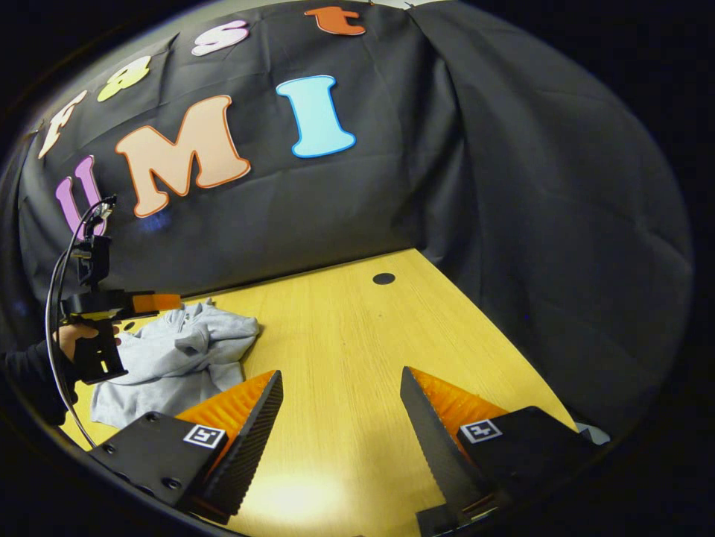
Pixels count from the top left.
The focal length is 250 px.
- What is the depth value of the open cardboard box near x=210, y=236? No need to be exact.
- I'd need a view that shows the open cardboard box, and this one doesn't.
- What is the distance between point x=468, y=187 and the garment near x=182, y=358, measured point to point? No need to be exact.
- Just about 91 cm.
